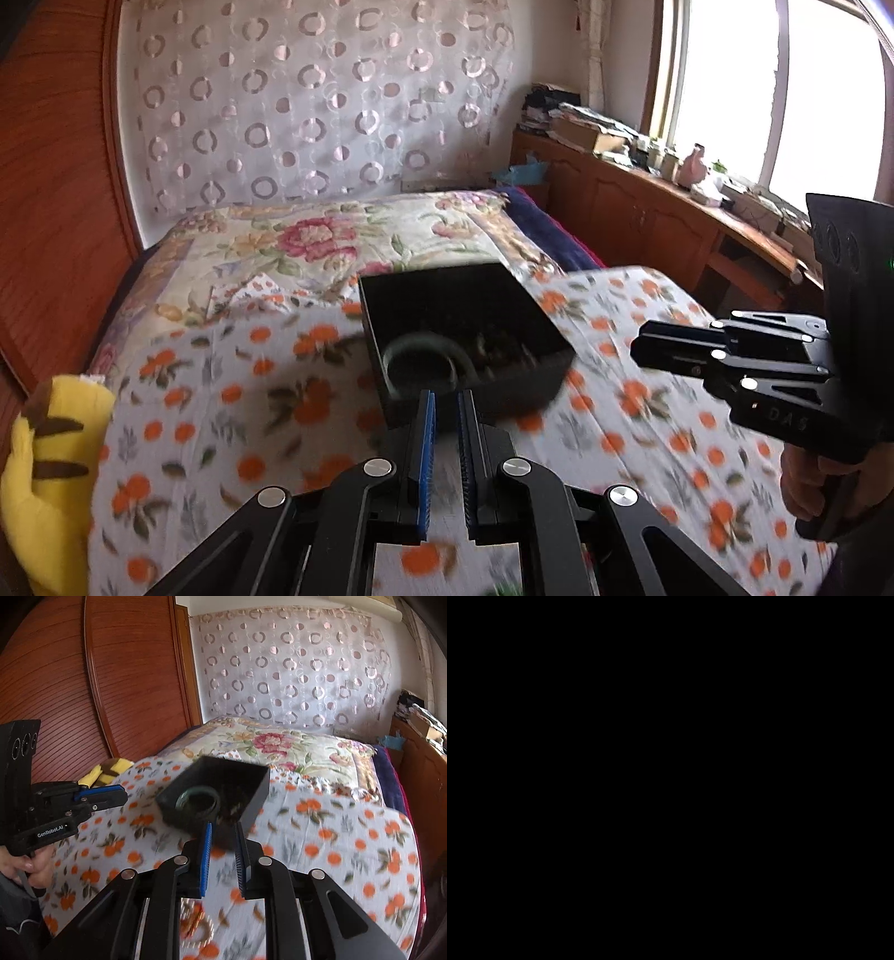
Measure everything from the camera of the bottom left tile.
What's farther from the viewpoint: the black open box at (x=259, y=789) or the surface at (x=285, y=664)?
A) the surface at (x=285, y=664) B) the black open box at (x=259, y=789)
A
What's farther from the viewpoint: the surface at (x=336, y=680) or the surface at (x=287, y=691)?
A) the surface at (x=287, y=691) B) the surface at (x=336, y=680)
A
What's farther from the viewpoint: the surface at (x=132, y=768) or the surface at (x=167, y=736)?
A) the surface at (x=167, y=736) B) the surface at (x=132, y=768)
A
